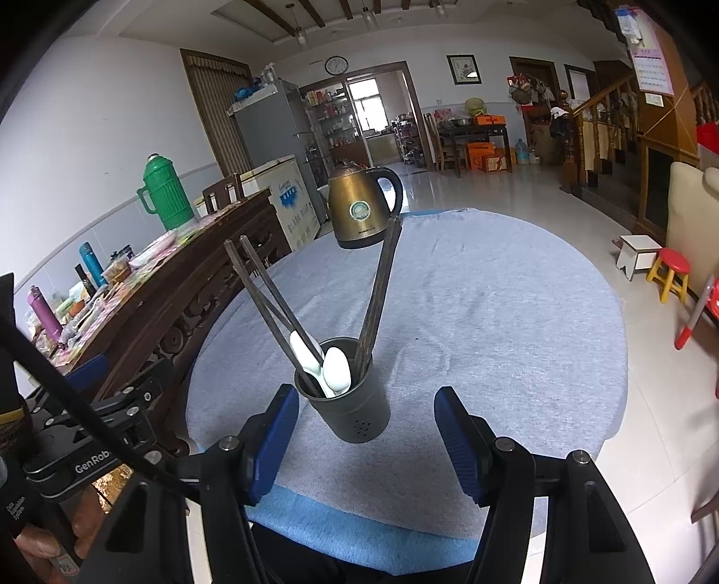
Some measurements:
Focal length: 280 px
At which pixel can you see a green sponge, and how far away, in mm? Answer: I don't see any green sponge in this image.
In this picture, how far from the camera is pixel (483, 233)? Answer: 612 mm
